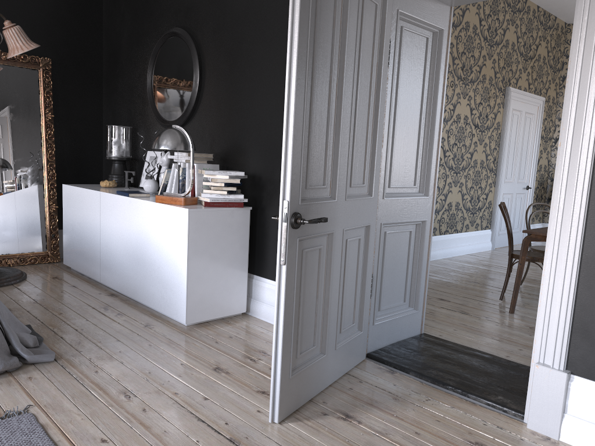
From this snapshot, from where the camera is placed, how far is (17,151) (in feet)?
17.6

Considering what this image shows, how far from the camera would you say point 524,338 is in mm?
3964

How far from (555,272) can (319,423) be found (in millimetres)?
1358

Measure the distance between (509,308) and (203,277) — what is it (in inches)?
113

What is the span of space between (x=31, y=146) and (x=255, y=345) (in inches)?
142

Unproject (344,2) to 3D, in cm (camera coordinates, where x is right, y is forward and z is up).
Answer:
(24, 257, 115)

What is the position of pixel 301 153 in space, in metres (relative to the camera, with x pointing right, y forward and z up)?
(0.02, 2.36, 0.37)

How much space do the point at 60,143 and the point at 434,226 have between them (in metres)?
4.79

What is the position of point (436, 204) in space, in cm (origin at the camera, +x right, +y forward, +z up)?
(187, 697, 39)

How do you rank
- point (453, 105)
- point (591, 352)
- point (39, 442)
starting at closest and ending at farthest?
point (39, 442) < point (591, 352) < point (453, 105)

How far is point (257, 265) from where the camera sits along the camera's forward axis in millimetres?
4131

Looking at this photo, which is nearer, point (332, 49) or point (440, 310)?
point (332, 49)

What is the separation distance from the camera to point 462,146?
724 cm

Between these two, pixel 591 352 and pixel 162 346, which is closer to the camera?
pixel 591 352

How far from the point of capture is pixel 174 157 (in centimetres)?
425

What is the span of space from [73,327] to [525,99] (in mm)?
7588

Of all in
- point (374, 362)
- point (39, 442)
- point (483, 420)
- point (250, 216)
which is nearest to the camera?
point (39, 442)

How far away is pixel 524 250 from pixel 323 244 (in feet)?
8.60

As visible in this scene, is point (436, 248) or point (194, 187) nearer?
point (194, 187)

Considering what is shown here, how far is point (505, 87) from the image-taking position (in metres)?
7.86

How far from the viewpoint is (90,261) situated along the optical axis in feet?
16.1

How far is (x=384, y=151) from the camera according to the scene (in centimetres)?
326

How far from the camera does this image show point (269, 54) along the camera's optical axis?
153 inches
